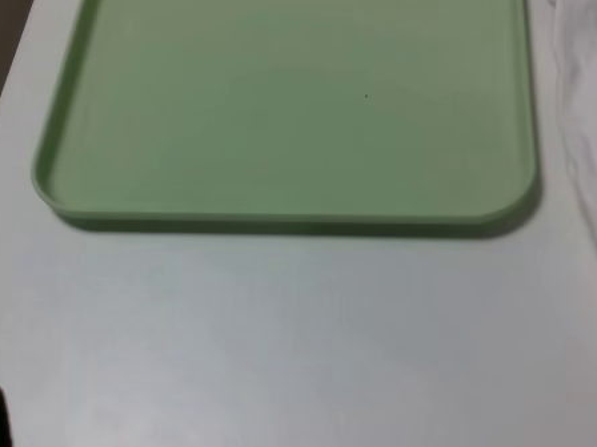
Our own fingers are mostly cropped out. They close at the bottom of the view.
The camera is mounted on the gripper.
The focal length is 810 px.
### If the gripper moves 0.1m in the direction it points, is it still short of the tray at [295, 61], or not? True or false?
True.

